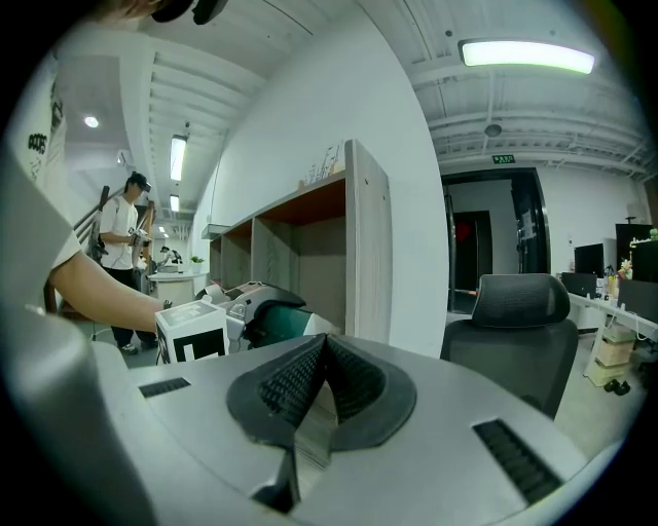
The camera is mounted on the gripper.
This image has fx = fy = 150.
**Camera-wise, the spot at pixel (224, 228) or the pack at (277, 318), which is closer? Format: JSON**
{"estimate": "pack at (277, 318)"}

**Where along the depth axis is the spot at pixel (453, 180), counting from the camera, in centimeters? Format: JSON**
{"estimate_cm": 218.1}

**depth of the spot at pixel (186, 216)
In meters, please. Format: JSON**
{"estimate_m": 3.513}

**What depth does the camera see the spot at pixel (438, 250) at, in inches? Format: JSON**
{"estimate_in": 8.8}

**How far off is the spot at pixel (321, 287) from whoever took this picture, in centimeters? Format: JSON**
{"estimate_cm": 37.3}

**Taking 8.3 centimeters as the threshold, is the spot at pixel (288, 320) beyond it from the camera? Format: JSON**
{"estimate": true}

